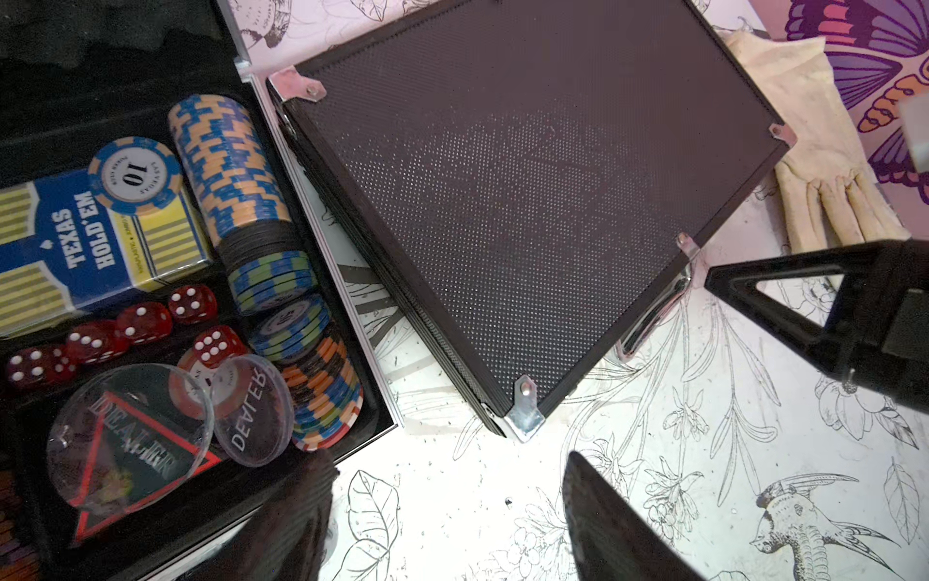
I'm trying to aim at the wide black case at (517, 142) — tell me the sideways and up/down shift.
Right by 3.8 cm, up by 7.3 cm
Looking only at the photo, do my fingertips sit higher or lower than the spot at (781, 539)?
Higher
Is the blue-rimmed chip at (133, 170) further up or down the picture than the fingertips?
Up
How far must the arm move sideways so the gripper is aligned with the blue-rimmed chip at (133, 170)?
Left by 15.7 cm
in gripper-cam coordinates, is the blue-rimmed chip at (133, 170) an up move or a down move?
Up
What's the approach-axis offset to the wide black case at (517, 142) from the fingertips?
13.1 cm
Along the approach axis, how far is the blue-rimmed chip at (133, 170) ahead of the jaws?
10.7 cm
